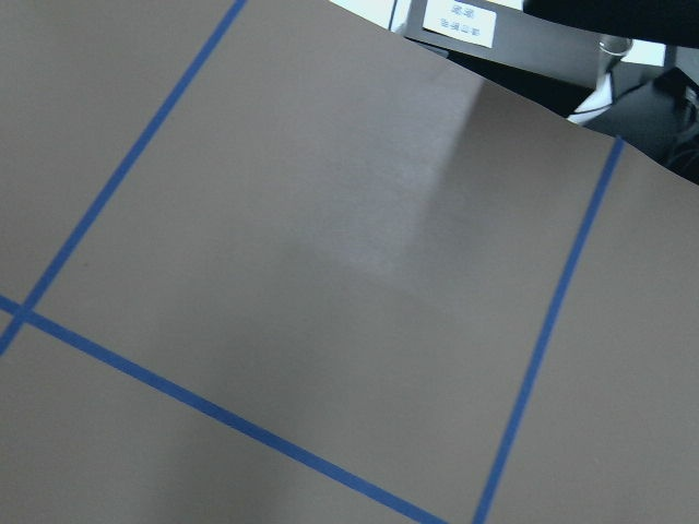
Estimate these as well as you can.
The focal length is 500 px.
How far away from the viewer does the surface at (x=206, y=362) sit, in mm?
413 mm

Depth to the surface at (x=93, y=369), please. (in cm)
40.1 cm

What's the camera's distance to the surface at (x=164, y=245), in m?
0.433 m

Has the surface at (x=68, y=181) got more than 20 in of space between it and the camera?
No

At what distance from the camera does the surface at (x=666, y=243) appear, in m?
0.492 m

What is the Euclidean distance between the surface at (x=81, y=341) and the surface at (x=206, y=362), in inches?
4.0 in

